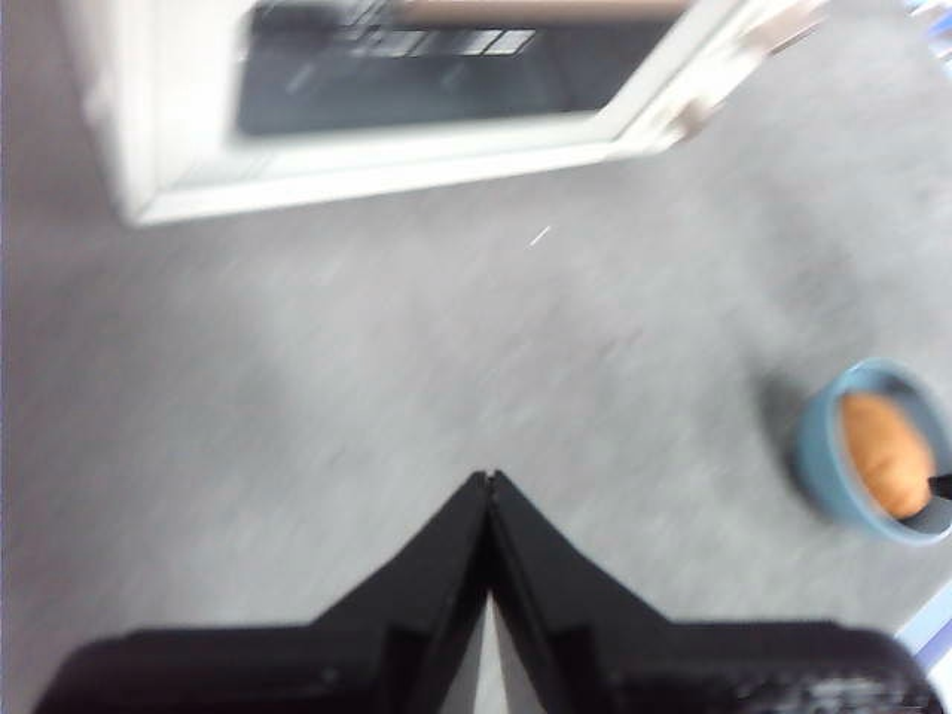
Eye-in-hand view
[request] Relative to my gripper, is the potato located at x=890, y=454 on the left or the right?
[reply] Going by the photo, right.
[request] What's the horizontal offset of the blue bowl located at x=824, y=464 from the tool tip in this view (cm)?
[reply] Close to 21.6 centimetres right.
[request] Tell me whether the jaws would still fall short of the blue bowl located at x=824, y=464 once pushed 42 centimetres along their axis. Yes or no?
[reply] No
